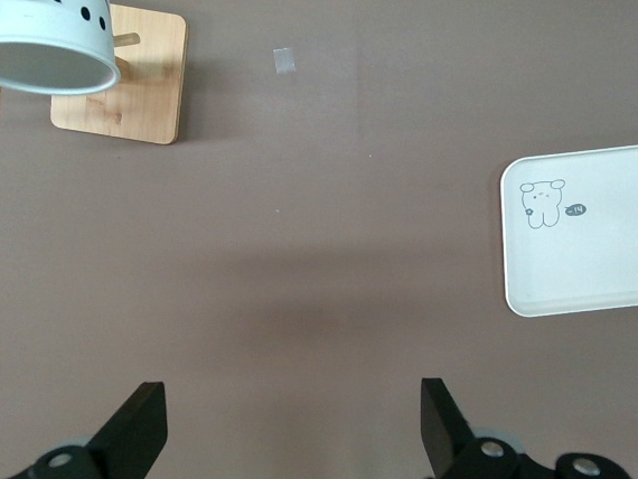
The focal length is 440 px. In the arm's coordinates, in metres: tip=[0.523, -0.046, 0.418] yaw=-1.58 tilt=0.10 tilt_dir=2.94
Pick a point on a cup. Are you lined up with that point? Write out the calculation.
Cup: at (40, 20)
Where the gripper would land: (321, 215)
Gap right in the picture ≈ -0.165 m
Gap up in the picture ≈ 0.172 m
Picture right, in the arm's axes = (cos(yaw), sin(yaw)) = (cos(-1.58), sin(-1.58)) = (-0.009, -1.000)
Picture up, in the arm's axes = (-sin(yaw), cos(yaw)) = (1.000, -0.009)
Move = gap right * picture right + gap up * picture up = -0.165 * (-0.009, -1.000) + 0.172 * (1.000, -0.009) = (0.173, 0.163) m
Target = tip + move = (0.523, -0.046) + (0.173, 0.163) = (0.696, 0.117) m
Distance to move = sqrt(0.173^2 + 0.163^2) = 0.238 m
Lined up (within 0.02 m)? 0.238 >= 0.02, so no
